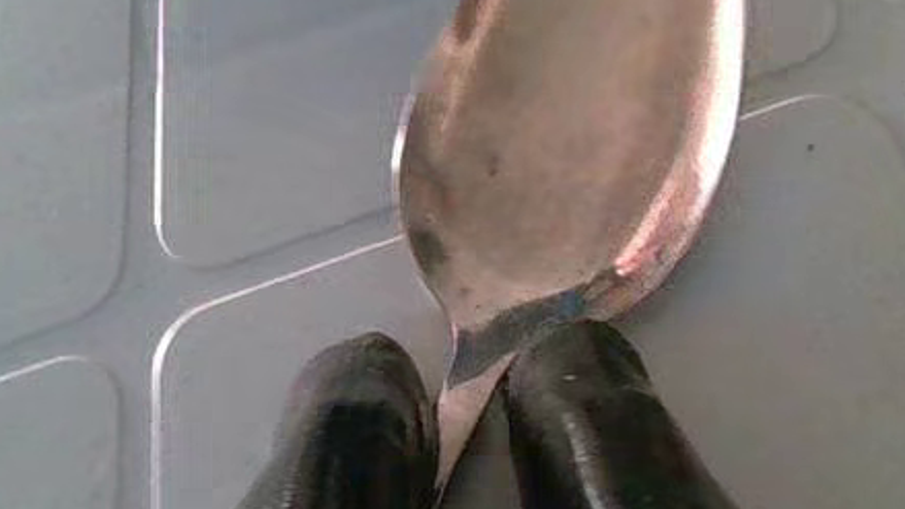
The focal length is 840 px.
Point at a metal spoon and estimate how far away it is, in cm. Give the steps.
Pixel: (578, 139)
Opposite edges: (419, 75), (698, 231)
Size in pixels = √((698 − 419)² + (231 − 75)²) = 320 px
Physical size ≈ 4.4 cm
Depth = focal length × physical size / size in pixels = 840 × 4.4 / 320 = 11.6 cm
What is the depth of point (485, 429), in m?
0.101
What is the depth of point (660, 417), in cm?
7.8
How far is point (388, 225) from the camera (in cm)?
11.3
